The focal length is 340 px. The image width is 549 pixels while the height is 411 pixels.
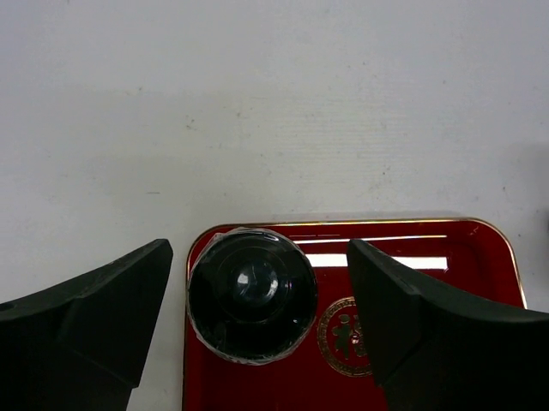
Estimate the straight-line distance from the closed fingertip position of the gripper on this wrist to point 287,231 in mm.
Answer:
106

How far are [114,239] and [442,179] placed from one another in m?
0.273

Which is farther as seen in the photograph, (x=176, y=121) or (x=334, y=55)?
(x=334, y=55)

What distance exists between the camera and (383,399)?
0.105 meters

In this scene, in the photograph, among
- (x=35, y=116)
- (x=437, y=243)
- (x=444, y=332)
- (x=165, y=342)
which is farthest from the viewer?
(x=35, y=116)

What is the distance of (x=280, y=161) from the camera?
28.2 centimetres

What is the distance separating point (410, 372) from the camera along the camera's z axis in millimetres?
85

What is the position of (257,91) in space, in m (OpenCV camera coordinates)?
(-0.009, -0.107, 0.300)

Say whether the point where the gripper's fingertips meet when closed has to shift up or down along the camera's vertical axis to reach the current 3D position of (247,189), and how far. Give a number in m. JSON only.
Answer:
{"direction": "up", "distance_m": 0.033}

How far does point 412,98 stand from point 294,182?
138mm

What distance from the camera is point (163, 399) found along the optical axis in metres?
0.230

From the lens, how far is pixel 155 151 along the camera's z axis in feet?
0.923

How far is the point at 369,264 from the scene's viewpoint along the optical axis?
11.7cm

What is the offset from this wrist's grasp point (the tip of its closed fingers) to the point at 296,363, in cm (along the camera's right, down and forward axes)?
(2.5, 9.3, 8.8)

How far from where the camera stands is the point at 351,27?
12.73 inches

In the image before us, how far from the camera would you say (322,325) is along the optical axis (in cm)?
24.5

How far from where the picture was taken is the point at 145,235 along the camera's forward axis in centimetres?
26.1

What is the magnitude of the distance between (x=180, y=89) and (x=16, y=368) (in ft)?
0.906

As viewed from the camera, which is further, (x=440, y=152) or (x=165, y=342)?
(x=440, y=152)

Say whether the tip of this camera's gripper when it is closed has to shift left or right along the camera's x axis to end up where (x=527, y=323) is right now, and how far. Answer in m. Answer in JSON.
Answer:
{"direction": "right", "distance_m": 0.041}

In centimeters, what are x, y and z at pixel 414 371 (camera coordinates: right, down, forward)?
(3.6, 4.0, 8.2)

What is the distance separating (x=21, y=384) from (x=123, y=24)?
13.48 inches

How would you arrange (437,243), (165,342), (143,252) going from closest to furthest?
(143,252)
(165,342)
(437,243)

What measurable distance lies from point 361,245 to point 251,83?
0.720 feet

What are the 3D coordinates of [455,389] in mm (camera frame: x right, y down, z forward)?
(38, 36, 67)

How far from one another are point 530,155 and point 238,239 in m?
0.289

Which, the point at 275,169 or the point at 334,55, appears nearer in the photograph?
the point at 275,169
